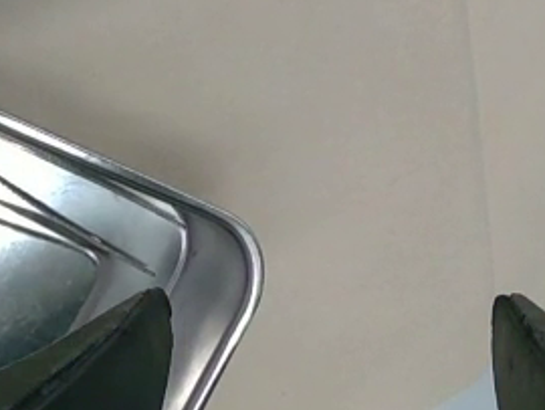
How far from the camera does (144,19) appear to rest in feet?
0.896

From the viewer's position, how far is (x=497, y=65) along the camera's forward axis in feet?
1.182

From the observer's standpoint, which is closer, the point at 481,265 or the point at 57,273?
the point at 57,273

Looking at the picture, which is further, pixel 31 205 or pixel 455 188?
pixel 455 188

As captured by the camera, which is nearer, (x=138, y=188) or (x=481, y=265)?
(x=138, y=188)

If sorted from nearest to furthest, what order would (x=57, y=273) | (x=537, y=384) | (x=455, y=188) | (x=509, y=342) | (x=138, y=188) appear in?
(x=537, y=384), (x=509, y=342), (x=138, y=188), (x=57, y=273), (x=455, y=188)

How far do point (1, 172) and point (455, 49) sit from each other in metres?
0.194

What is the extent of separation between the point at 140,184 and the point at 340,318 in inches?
5.51

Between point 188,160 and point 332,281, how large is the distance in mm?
92

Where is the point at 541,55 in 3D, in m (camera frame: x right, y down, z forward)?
(0.130, -0.072, 0.373)

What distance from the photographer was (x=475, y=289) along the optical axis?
40.0cm

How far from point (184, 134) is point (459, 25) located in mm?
133

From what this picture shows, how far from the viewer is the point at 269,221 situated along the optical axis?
32.3cm

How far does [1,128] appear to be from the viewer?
0.254 m

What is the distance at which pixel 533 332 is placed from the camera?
11.7 centimetres

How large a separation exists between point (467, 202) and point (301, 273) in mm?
95

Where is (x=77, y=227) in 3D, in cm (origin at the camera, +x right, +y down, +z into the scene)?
(-6.7, 0.8, 28.3)

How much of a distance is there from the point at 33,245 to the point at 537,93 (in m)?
0.243

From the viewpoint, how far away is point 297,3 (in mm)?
300

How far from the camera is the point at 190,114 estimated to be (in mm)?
292

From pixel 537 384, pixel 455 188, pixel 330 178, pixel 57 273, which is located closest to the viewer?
pixel 537 384

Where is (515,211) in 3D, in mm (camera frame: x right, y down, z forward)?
(125, 3, 397)

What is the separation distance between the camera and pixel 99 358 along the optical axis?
11.2 cm
